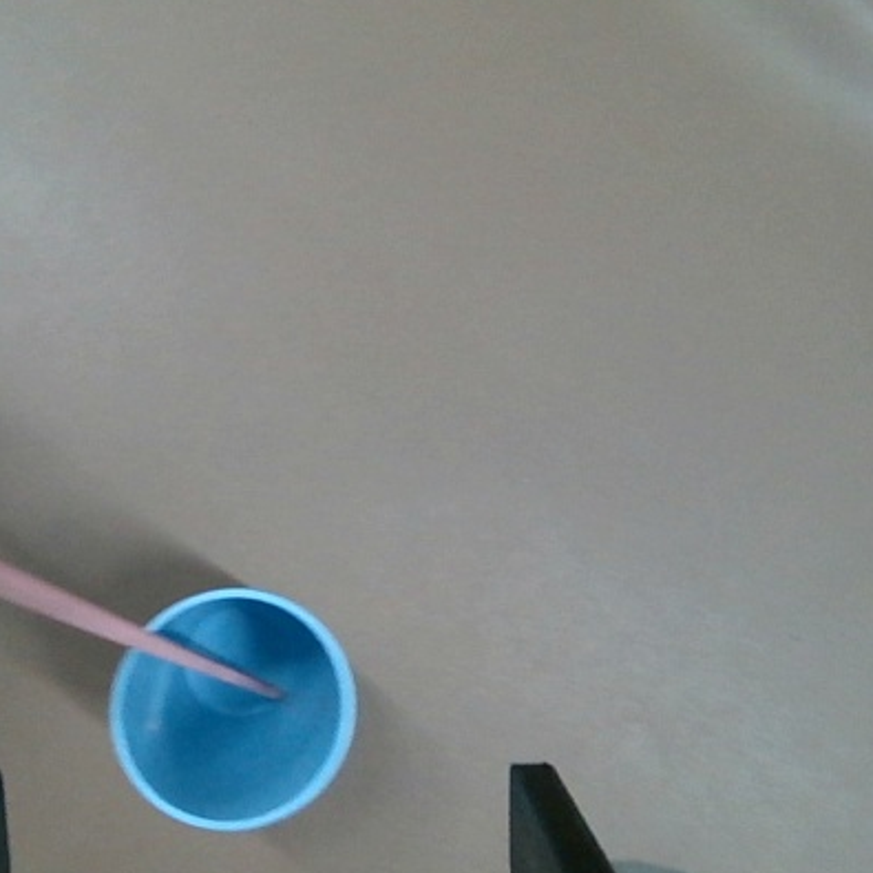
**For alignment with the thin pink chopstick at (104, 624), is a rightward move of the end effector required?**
no

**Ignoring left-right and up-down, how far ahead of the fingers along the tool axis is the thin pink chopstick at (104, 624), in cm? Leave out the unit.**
7.4

